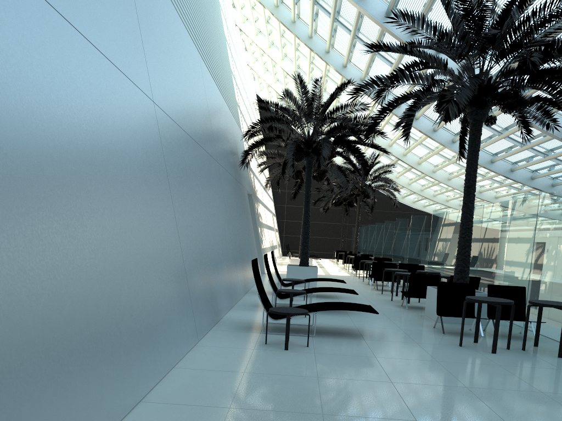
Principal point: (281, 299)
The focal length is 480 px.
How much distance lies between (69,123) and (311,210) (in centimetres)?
3694

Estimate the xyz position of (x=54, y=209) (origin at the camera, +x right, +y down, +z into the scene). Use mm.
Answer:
(-1550, -614, 3267)

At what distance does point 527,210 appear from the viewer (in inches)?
368

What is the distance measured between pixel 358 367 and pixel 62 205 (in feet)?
12.5

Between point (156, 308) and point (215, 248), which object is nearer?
point (156, 308)

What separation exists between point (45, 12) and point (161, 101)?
321cm

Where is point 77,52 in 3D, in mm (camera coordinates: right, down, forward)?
(-1739, -2111, 4092)

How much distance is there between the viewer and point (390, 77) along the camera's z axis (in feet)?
31.6

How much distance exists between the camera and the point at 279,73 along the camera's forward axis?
97.0ft

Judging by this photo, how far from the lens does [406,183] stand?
1296 inches

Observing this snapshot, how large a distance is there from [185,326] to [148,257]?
1.34 meters

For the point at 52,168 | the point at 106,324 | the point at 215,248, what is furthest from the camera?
the point at 215,248

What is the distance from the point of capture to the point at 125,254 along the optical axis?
176 inches

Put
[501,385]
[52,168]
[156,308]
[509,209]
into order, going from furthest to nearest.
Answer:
[509,209]
[501,385]
[156,308]
[52,168]

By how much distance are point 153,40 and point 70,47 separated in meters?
3.36

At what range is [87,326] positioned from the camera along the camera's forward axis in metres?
3.48

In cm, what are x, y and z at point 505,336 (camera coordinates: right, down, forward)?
(403, 66, 858)

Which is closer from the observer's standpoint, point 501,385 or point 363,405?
point 363,405

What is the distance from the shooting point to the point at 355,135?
1392 centimetres

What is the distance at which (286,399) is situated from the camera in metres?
4.53

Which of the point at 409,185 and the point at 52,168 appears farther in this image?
the point at 409,185

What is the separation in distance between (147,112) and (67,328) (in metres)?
3.76

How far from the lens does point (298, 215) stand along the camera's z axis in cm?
3999
